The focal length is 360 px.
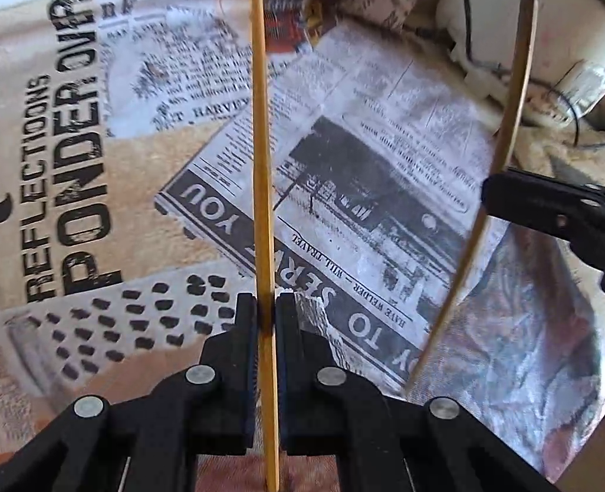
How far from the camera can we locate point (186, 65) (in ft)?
0.900

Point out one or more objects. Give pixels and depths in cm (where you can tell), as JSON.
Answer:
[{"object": "newspaper-print cloth", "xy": [62, 199], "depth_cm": 20.7}, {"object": "light yellow chopstick", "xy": [263, 164]}]

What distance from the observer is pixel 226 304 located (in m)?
0.213

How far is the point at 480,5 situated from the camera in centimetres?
28.4

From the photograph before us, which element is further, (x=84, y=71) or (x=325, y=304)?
(x=84, y=71)

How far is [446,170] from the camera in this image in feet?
0.977

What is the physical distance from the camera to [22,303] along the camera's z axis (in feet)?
0.578

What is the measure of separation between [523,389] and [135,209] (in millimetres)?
324

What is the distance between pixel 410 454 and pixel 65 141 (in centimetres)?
28.1

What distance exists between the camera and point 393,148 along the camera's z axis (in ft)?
0.940

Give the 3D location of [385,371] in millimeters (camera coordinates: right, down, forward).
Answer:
(55, 81, 221)

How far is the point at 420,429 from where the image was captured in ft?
0.222

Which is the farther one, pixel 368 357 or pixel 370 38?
pixel 370 38

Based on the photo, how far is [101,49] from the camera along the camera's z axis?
0.856 ft

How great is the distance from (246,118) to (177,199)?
88 mm

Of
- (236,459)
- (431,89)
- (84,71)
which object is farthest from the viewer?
(431,89)

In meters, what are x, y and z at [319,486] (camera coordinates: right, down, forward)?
(0.014, 0.146, 0.184)

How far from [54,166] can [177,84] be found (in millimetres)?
119
